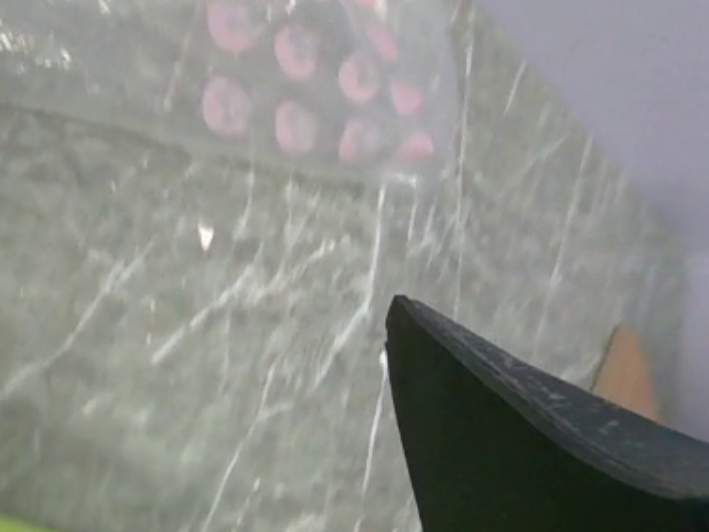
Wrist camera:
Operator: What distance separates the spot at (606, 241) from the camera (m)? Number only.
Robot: 0.860
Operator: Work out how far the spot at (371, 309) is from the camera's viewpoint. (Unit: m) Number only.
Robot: 0.525
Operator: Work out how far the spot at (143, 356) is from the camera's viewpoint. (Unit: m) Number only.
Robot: 0.372
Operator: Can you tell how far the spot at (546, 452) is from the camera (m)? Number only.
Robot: 0.091
